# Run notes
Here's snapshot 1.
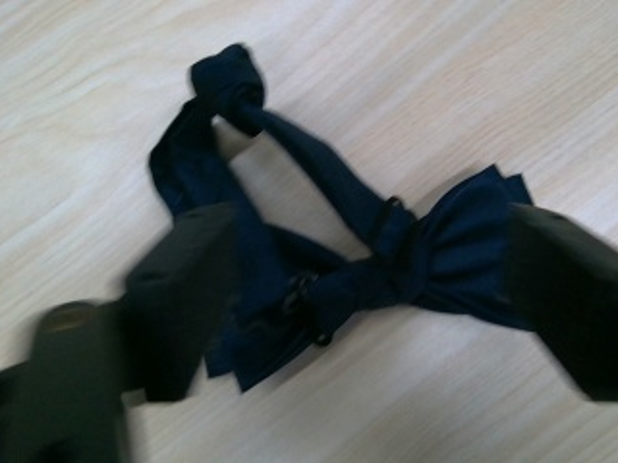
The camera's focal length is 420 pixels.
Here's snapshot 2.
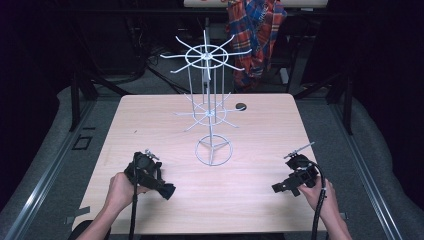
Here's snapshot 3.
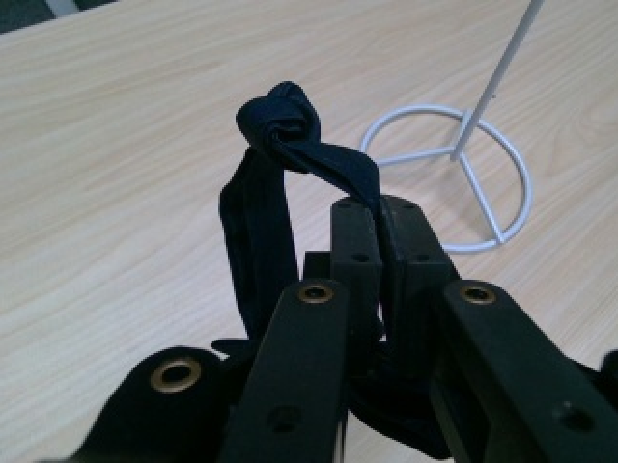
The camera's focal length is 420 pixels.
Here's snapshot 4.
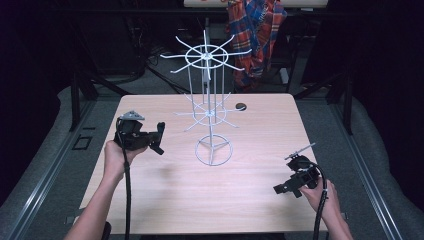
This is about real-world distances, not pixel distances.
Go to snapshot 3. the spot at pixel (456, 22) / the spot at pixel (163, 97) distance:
29 cm
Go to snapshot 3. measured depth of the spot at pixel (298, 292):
8 cm
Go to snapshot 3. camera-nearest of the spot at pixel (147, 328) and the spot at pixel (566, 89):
the spot at pixel (147, 328)
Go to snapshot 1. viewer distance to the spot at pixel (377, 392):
14 cm
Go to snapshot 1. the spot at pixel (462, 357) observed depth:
14 cm
